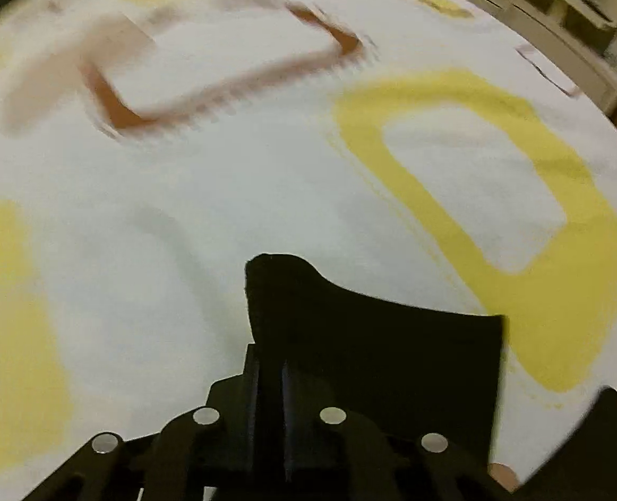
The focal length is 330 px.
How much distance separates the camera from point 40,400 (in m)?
0.120

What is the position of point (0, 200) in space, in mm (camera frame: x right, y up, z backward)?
(-247, 47, -175)

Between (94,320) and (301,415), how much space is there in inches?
4.98

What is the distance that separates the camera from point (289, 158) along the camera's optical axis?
18.4 centimetres

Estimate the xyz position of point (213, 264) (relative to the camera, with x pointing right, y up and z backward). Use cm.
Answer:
(-4.6, -0.6, -15.6)

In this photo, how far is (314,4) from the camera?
11.11 inches

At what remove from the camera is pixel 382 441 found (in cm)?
6.8

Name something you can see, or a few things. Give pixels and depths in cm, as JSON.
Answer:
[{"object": "pants", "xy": [377, 342], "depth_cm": 14.2}]

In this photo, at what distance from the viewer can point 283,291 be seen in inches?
5.81

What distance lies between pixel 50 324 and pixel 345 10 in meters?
0.377

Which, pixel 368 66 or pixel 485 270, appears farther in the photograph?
pixel 368 66

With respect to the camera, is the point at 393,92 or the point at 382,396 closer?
the point at 382,396

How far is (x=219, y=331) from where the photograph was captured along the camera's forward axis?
14.2 centimetres

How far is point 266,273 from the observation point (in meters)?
0.151

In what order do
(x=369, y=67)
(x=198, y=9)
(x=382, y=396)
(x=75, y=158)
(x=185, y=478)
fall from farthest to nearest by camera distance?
(x=198, y=9) → (x=369, y=67) → (x=75, y=158) → (x=382, y=396) → (x=185, y=478)

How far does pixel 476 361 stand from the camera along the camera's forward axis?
0.140m

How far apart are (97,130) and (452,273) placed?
257mm

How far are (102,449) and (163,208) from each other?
0.452 ft
